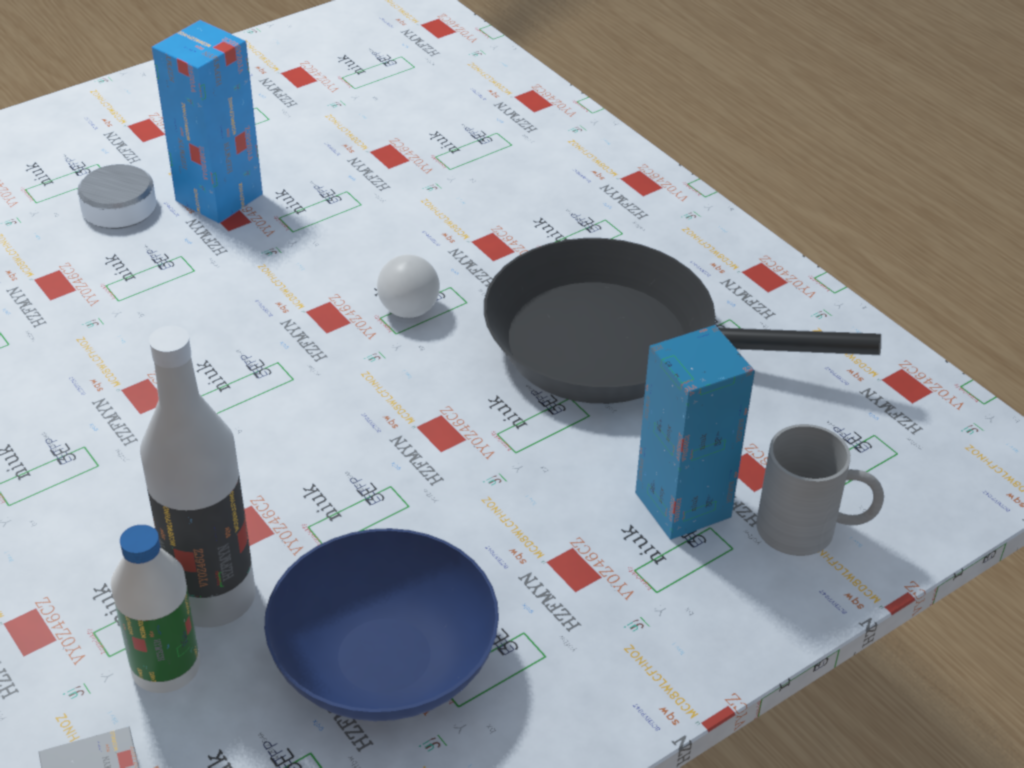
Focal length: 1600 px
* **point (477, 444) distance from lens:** 1.57 m
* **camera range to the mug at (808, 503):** 1.42 m
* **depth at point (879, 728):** 2.37 m
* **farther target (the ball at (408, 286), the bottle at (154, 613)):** The ball
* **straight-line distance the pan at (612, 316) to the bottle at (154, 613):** 0.64 m
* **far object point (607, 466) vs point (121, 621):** Point (607, 466)
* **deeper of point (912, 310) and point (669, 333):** Point (912, 310)
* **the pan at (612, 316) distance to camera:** 1.71 m
